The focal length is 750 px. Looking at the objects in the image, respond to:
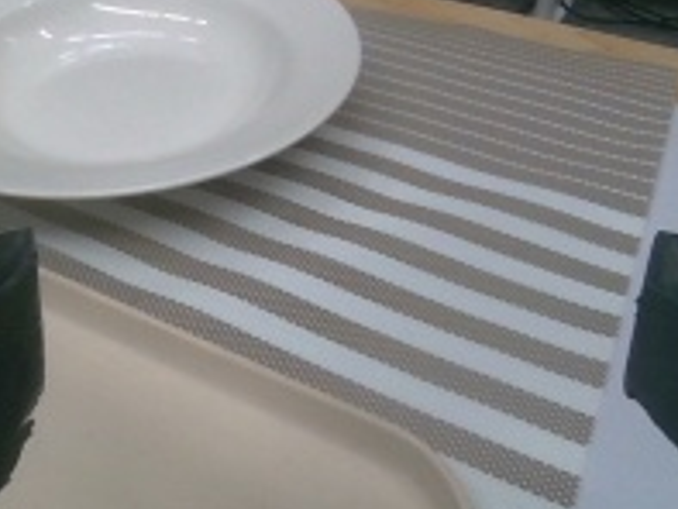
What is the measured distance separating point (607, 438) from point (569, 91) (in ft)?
0.645

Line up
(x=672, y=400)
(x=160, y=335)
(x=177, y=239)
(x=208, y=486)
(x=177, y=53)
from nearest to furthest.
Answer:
1. (x=672, y=400)
2. (x=208, y=486)
3. (x=160, y=335)
4. (x=177, y=239)
5. (x=177, y=53)

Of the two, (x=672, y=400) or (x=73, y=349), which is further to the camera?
(x=73, y=349)

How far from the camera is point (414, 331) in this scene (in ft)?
0.845

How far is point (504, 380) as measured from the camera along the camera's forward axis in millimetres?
246

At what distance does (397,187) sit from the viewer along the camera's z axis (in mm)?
312

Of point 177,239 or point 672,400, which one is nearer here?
point 672,400

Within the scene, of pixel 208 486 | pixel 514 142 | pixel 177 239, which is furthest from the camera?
pixel 514 142

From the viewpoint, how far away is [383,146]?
1.090 feet

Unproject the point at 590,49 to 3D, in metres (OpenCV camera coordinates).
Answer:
(0.143, -0.118, 0.443)

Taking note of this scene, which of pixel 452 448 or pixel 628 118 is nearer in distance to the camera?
pixel 452 448

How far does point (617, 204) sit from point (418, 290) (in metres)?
0.098

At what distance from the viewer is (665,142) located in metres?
0.345

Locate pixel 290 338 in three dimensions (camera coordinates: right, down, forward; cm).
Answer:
(-1.7, 2.8, 25.1)

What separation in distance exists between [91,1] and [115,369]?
22.5 centimetres

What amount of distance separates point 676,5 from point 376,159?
5.786ft

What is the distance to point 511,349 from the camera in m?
0.255

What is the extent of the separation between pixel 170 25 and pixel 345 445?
248 millimetres

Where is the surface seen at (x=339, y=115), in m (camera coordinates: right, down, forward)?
(-0.001, -0.065, 0.348)

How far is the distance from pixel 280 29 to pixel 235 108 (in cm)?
5.1

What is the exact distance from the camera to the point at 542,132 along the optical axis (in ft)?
1.137

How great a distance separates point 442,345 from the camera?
0.254m

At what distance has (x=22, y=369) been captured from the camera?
0.266 ft
